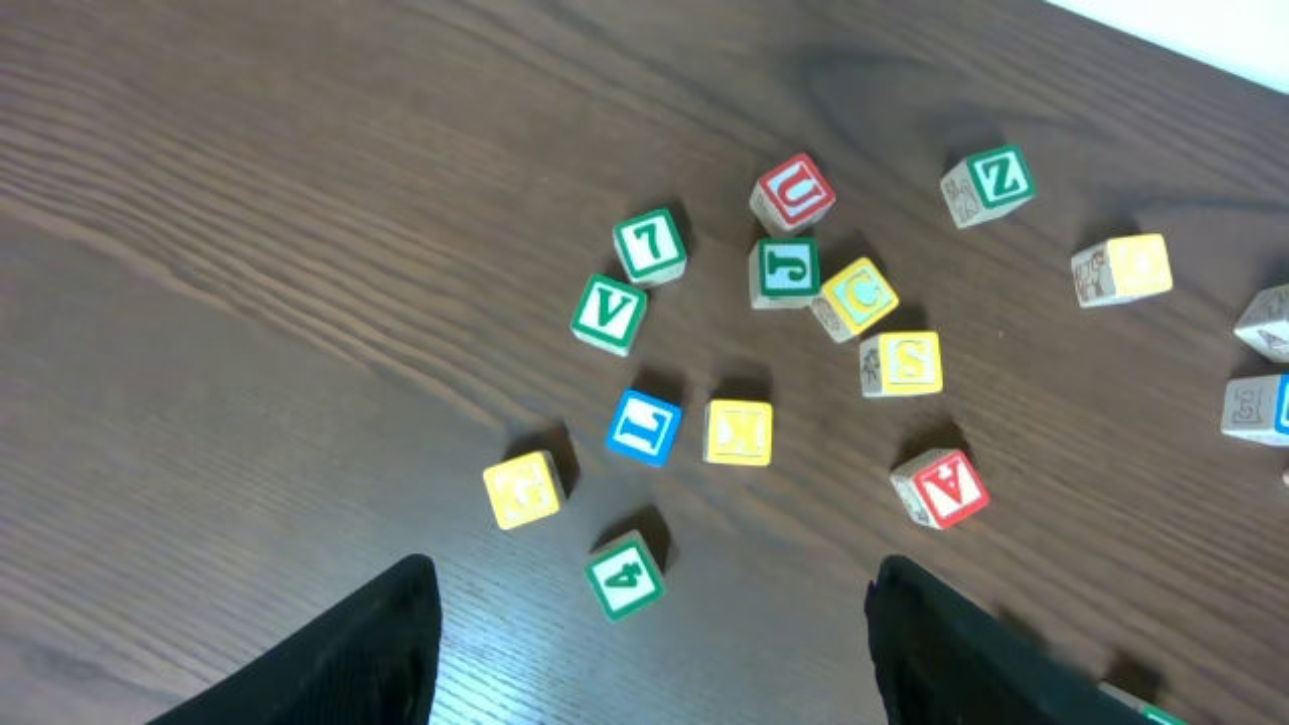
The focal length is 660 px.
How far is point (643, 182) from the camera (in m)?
0.361
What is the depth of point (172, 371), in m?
0.346
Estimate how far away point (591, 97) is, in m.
0.367
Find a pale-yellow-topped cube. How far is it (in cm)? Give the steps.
Location: (526, 492)
Endpoints: (490, 500), (557, 478)
Size in the image = √((557 − 490)² + (500 − 478)²) = 71 px
Real size ≈ 3.3 cm
Depth = focal length × real size ÷ size in the image = 660 × 3.3 ÷ 71 = 30.7 cm
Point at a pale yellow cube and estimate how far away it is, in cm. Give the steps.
Location: (901, 371)
Endpoints: (861, 364), (939, 364)
Size in the image = 939 − 861 = 78 px
Real size ≈ 3.7 cm
Depth = focal length × real size ÷ size in the image = 660 × 3.7 ÷ 78 = 31.3 cm
